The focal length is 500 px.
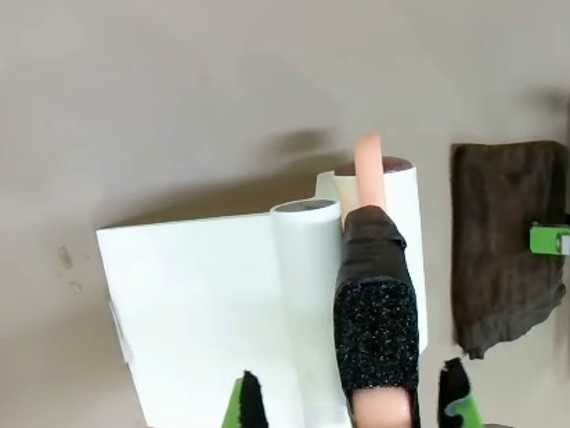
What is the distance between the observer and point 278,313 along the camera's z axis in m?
0.197

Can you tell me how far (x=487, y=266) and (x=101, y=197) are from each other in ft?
0.938

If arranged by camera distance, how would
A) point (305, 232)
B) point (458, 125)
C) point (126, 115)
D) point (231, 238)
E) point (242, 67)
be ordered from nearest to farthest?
point (305, 232)
point (231, 238)
point (126, 115)
point (242, 67)
point (458, 125)

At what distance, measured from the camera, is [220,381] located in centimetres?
21.3

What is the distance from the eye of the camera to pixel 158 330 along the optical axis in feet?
0.715

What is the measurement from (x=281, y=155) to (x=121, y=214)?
9.1 cm

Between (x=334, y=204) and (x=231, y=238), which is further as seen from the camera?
(x=231, y=238)

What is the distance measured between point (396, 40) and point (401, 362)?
0.244 m

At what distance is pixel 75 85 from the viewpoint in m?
0.205

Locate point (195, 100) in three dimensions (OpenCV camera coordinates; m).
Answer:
(-0.044, -0.055, 0.237)

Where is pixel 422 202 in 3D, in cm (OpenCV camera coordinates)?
(9.3, -0.8, 33.0)

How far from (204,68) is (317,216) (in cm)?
10.9

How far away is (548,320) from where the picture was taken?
0.448 m

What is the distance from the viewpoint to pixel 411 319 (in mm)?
115

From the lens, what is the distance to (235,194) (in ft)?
0.832

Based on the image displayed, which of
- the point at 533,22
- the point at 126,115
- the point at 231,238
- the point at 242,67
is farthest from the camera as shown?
the point at 533,22

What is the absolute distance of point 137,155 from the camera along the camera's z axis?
0.224m

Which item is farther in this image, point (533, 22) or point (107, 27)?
point (533, 22)

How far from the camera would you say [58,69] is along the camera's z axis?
201mm

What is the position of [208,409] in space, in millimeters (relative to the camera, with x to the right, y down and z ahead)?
(-36, 90, 219)

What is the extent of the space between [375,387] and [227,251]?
0.097 m

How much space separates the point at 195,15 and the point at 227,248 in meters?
0.119
